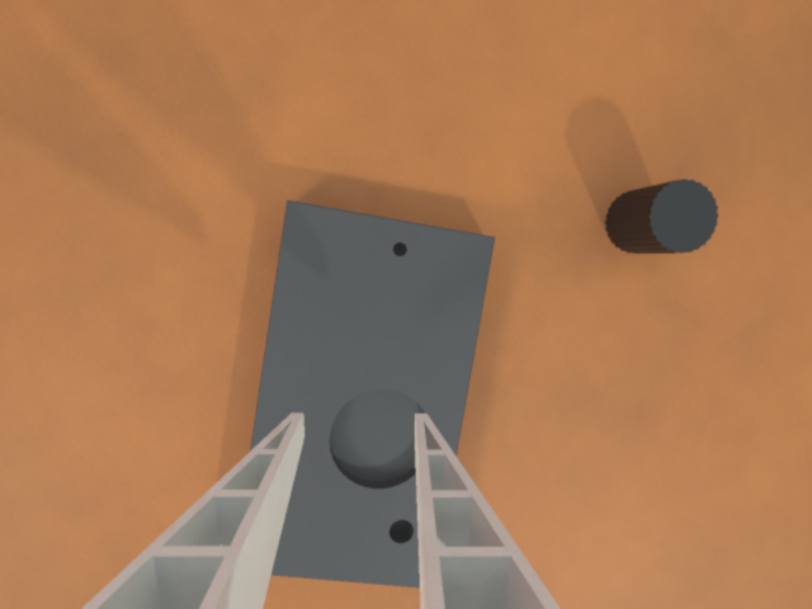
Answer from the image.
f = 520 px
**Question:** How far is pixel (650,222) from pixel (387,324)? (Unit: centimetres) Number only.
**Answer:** 9

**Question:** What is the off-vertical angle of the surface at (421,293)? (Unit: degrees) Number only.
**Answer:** 90

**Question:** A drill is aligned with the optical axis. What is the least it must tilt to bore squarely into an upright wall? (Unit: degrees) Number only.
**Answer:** 81

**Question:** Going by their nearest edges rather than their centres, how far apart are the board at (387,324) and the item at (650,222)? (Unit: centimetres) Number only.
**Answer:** 5

